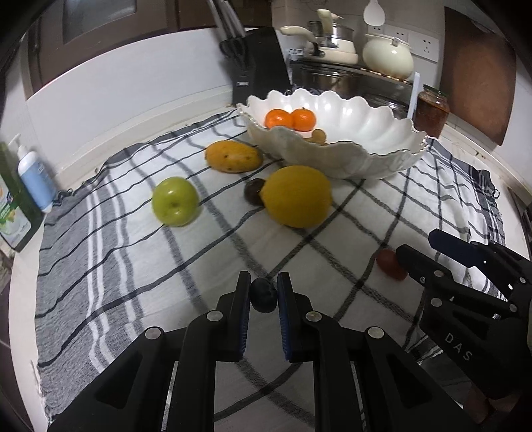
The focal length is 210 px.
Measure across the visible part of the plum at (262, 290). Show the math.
Physical size ~ 2.1 cm
Edges: (260, 277), (266, 313)
Size in the image = sqrt((266 - 260)**2 + (313 - 277)**2) = 36 px
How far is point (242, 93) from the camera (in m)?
0.445
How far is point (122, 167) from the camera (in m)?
0.305
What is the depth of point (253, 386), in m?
0.101
